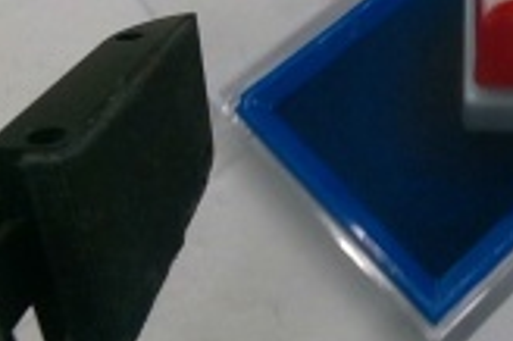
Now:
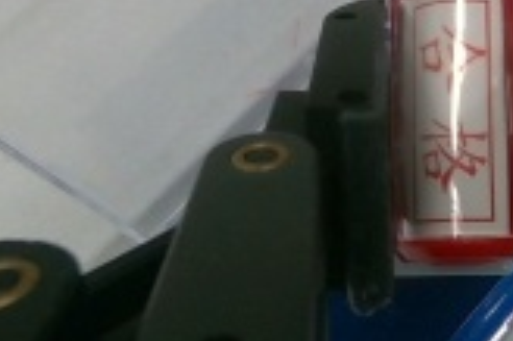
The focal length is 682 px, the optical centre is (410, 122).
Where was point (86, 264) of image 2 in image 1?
hidden
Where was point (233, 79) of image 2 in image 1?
out of view
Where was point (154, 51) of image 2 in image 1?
out of view
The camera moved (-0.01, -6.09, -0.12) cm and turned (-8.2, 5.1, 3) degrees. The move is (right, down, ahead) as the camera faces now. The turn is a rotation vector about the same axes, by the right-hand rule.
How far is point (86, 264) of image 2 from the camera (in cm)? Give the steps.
Match in image 1: hidden, so can't triangulate
Depth by eye ≈ 19.5 cm
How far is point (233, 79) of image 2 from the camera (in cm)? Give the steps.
Match in image 1: out of view, so can't triangulate
Depth by eye ≈ 21.4 cm
